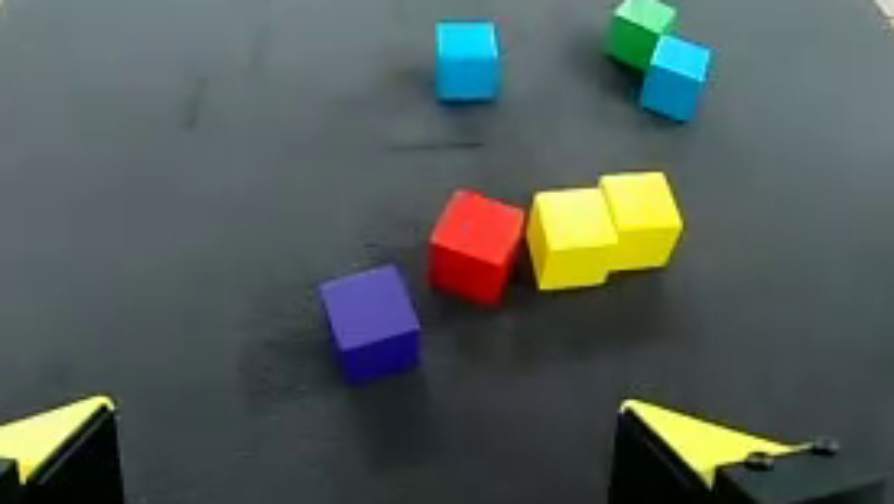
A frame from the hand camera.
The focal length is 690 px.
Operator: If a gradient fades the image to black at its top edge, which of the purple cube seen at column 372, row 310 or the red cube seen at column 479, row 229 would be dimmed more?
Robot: The red cube
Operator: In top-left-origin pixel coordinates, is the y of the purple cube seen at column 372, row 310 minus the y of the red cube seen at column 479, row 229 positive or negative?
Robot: Positive
